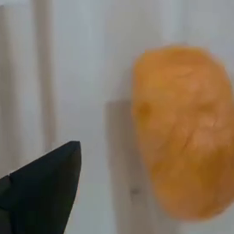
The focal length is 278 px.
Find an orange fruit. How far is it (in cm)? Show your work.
Location: (189, 129)
Edges: (172, 46), (208, 218)
Size in pixels = sqrt((208 - 172)^2 + (218 - 46)^2) = 176 px
Real size: about 8.8 cm
Depth = focal length * real size / size in pixels = 278 * 8.8 / 176 = 13.9 cm
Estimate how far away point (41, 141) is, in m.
0.183
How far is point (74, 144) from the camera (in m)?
0.102
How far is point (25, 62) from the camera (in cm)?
18.6
